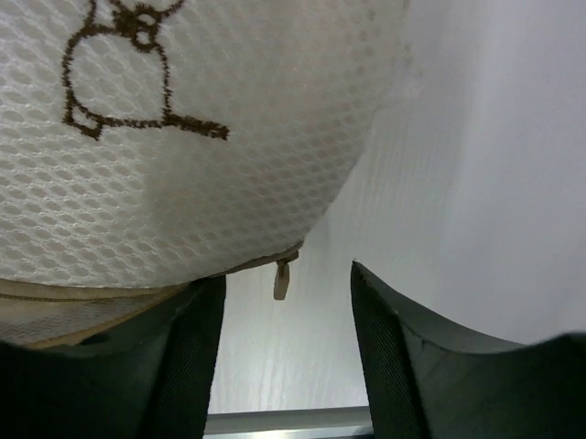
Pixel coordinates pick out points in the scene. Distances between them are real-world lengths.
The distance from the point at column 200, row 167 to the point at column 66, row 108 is 3.3 cm.
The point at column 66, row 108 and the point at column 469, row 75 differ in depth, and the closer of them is the point at column 66, row 108.
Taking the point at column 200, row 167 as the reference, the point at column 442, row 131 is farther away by 7.0 cm.
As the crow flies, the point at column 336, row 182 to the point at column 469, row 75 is 9.5 cm.
